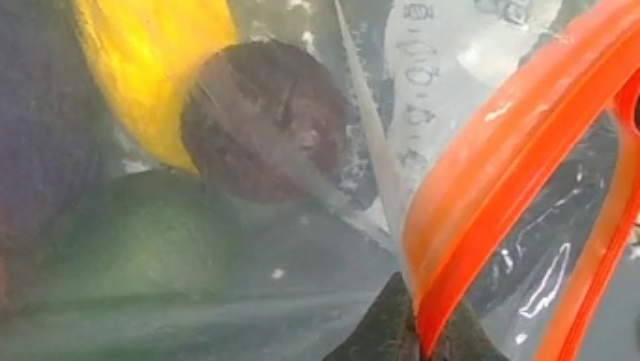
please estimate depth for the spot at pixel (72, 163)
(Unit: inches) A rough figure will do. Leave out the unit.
11

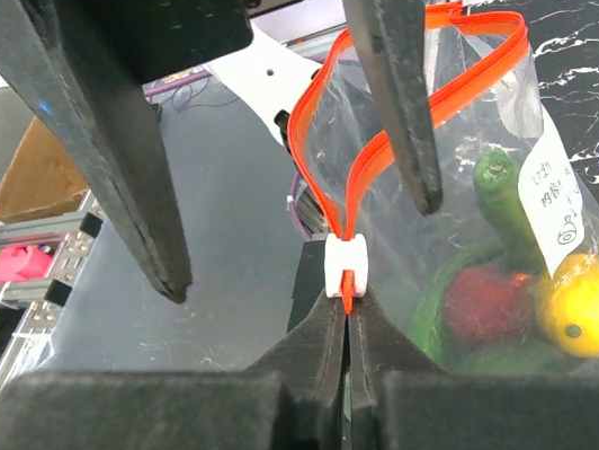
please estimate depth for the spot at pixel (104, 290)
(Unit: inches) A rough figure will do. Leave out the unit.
27

